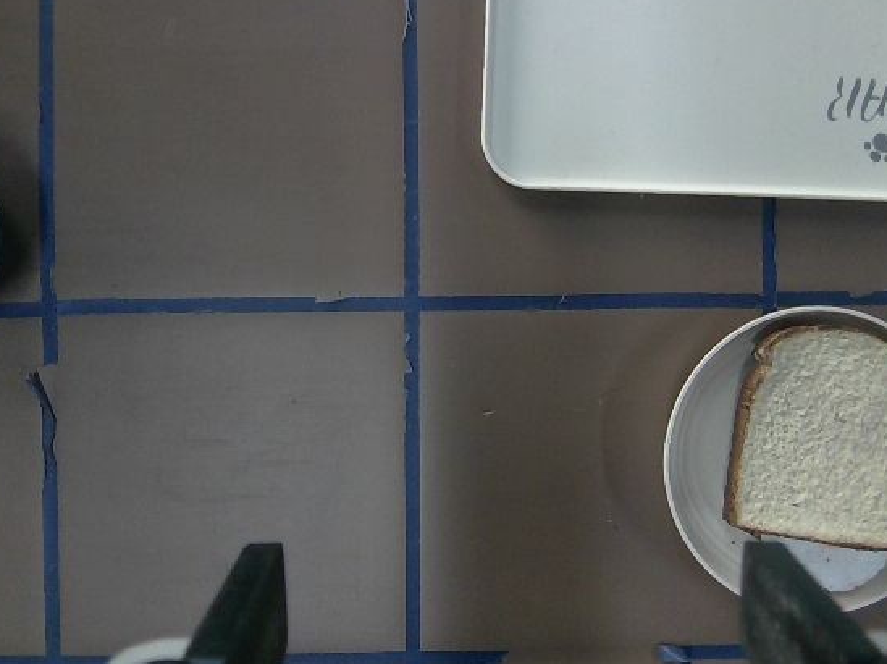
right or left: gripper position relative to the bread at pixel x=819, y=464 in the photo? Left
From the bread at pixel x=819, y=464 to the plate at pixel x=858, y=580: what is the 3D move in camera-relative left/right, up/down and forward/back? Right 34 mm, down 80 mm and forward 16 mm
